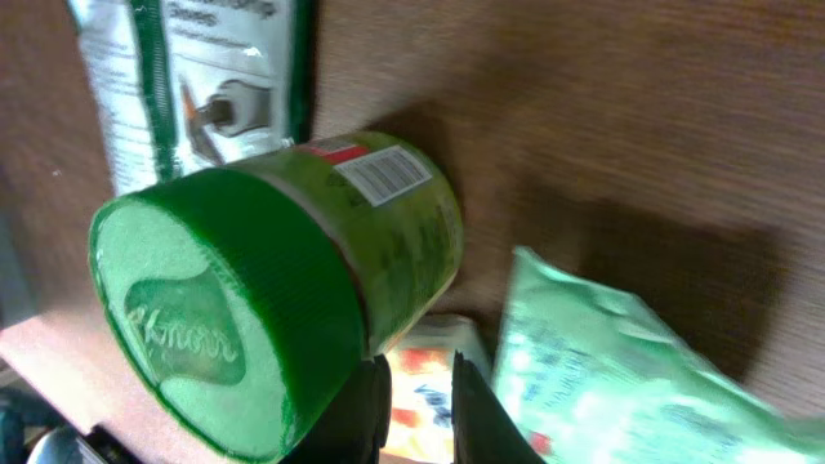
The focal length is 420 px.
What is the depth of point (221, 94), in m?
0.157
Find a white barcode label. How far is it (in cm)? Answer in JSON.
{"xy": [384, 173], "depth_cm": 11.7}
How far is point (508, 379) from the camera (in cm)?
11.9
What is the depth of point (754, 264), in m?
0.105
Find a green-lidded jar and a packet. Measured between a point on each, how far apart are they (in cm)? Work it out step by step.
Green-lidded jar: at (273, 262), depth ≈ 8.1 cm
Packet: at (611, 395), depth ≈ 9.8 cm
Gap in the image plane ≈ 8.1 cm
Depth gap = 9.8 - 8.1 = 1.7 cm
Distance = √(gap in the image plane² + depth gap²) = √(8.1² + 1.7²) = 8.3 cm
